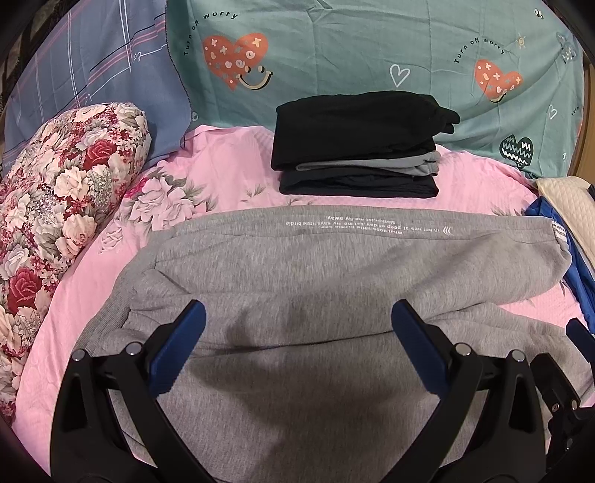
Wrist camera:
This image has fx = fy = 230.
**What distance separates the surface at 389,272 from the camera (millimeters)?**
About 195 millimeters.

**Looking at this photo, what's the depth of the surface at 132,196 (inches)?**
About 13.5 inches.

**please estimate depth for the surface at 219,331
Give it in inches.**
About 6.3 inches.

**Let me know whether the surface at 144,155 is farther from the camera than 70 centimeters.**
No.

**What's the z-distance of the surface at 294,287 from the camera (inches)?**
About 8.4 inches.

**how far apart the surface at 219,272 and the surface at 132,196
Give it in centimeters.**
About 28.5 centimeters.

